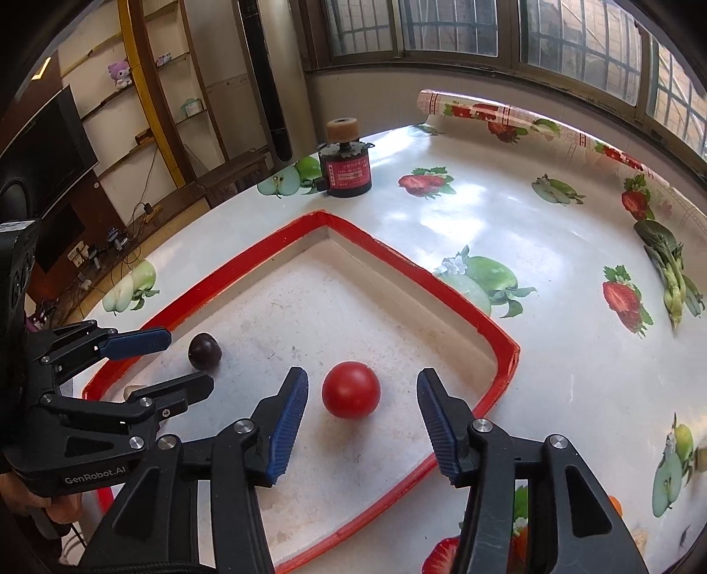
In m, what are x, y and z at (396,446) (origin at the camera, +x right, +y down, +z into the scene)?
(0.020, 0.080, 0.137)

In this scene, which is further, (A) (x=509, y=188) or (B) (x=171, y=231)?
(B) (x=171, y=231)

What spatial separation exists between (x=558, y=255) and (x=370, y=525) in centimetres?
27.0

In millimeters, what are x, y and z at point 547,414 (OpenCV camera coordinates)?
(119, 70, 132)

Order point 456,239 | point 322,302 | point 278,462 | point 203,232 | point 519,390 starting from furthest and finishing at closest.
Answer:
point 203,232
point 456,239
point 322,302
point 519,390
point 278,462

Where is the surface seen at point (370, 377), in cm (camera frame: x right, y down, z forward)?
(0.5, 3.8, 13.8)

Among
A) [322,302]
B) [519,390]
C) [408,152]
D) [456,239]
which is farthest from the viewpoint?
[408,152]

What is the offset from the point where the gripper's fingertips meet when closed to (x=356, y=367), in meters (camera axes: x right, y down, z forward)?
(-0.003, -0.003, 0.012)

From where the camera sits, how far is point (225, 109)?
138.7cm

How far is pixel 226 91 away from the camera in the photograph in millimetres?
1317

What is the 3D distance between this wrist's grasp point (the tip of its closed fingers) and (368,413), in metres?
0.025

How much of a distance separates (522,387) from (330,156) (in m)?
0.282

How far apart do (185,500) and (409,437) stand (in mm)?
120

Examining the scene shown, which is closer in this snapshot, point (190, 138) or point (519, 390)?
point (519, 390)

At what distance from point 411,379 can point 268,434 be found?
0.105m

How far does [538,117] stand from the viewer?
0.262 metres

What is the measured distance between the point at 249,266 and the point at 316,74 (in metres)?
1.949

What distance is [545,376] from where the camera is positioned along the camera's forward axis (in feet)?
0.484

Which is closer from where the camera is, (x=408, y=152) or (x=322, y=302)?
(x=322, y=302)

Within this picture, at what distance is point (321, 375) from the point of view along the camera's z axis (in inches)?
6.63

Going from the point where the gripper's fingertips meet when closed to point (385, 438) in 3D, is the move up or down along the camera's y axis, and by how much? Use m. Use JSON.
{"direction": "down", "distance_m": 0.040}

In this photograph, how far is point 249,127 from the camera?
1.585m

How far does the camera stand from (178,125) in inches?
47.51

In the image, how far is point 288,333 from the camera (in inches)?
7.51

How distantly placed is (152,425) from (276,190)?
0.991 ft

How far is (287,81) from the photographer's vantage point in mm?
1257

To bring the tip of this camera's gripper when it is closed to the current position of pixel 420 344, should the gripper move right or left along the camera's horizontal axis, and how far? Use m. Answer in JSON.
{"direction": "right", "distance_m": 0.038}
